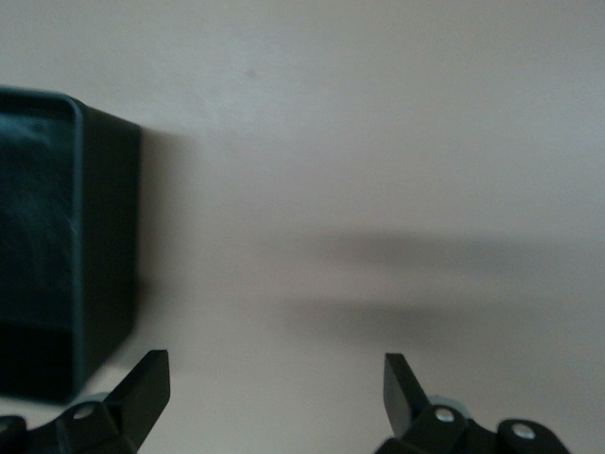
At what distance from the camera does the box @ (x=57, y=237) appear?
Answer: The depth is 0.356 m.
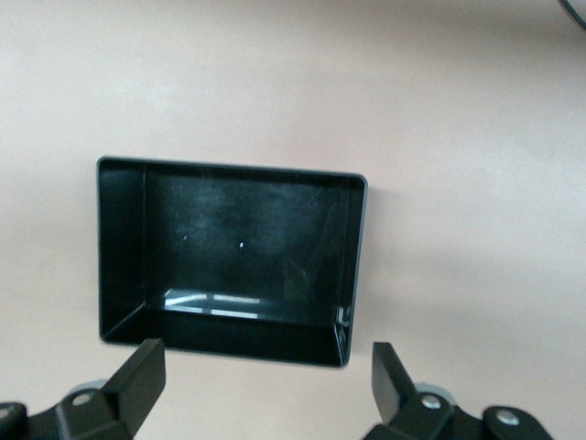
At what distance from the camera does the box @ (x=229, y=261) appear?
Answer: The depth is 0.524 m.
